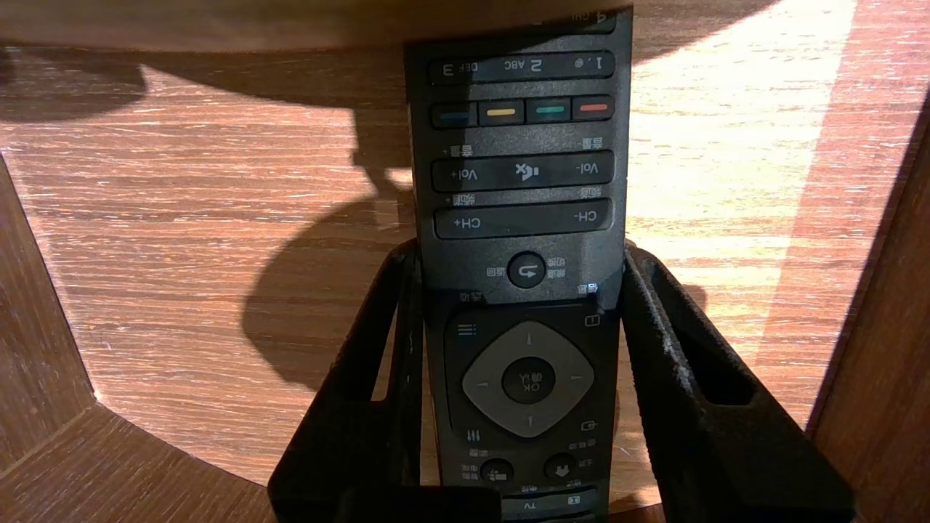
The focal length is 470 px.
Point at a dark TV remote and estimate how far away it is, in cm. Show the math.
Position in the image: (518, 93)
Edge pixels: (423, 266), (622, 266)
Size in the image = 622 - 423 = 199 px
Real size ≈ 3.5 cm
Distance from the camera = focal length * real size / size in the image = 470 * 3.5 / 199 = 8.3 cm
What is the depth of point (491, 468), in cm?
8.8
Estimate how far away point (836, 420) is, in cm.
13.5
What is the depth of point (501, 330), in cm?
8.3
